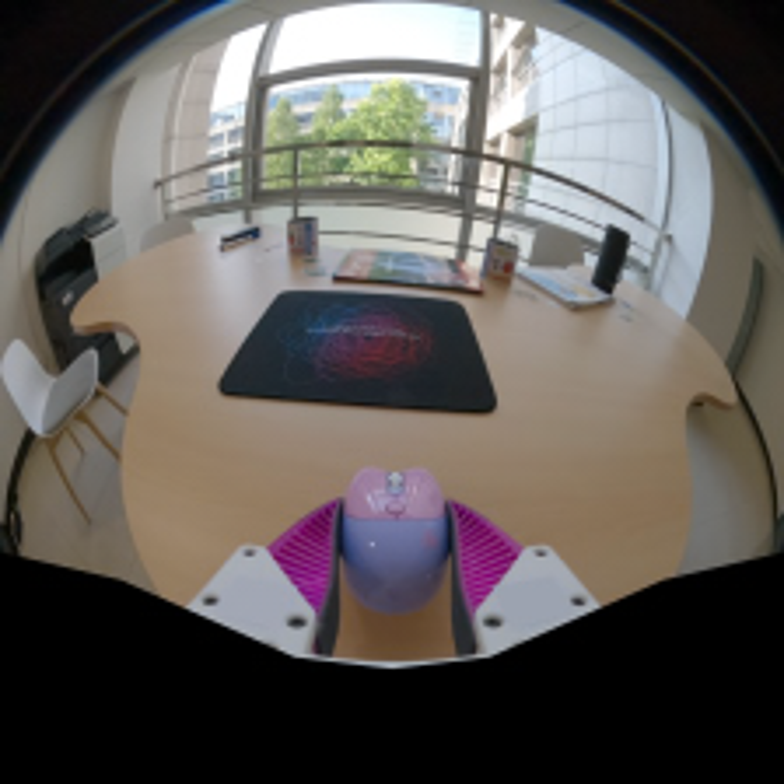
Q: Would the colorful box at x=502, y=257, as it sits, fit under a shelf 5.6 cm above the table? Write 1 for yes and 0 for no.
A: 0
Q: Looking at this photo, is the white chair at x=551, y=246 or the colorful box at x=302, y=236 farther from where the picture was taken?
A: the white chair
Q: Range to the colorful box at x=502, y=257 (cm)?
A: 55.1 cm
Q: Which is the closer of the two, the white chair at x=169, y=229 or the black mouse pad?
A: the black mouse pad
